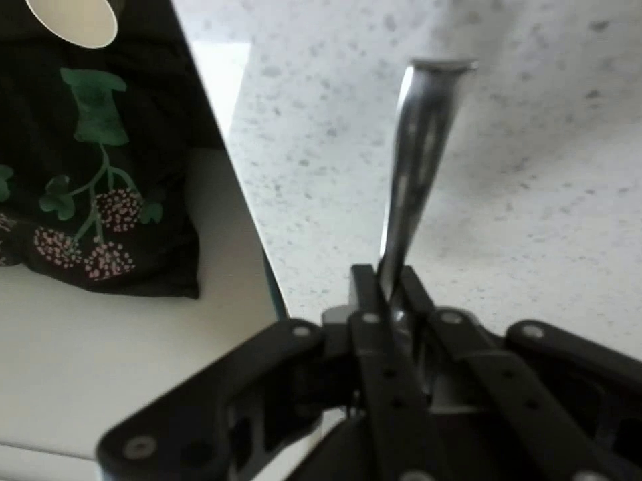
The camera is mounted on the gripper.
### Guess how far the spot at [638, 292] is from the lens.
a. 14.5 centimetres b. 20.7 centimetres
b

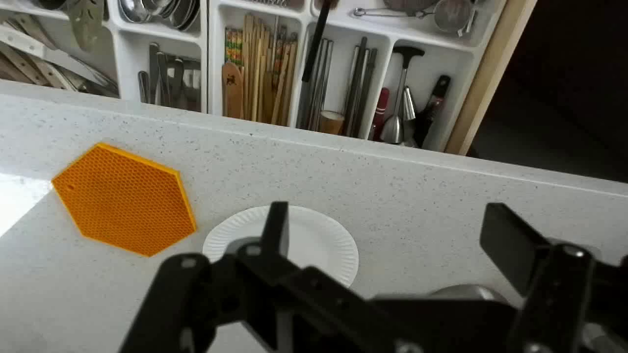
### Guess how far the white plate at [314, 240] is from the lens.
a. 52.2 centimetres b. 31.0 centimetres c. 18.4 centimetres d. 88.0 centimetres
a

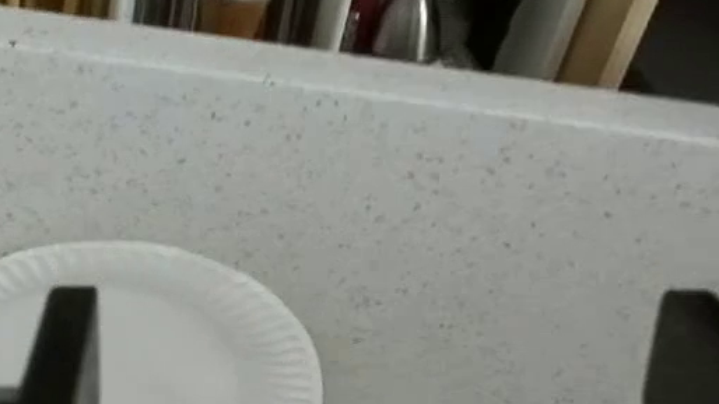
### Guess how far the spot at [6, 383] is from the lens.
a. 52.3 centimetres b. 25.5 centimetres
a

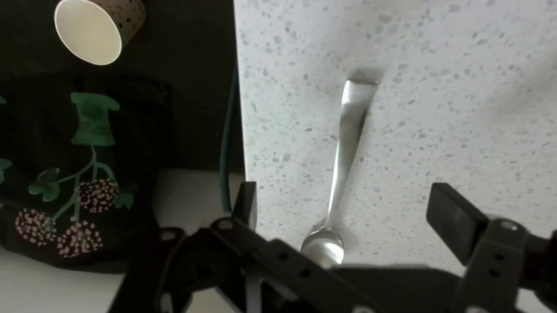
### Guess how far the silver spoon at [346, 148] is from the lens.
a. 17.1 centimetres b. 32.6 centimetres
a

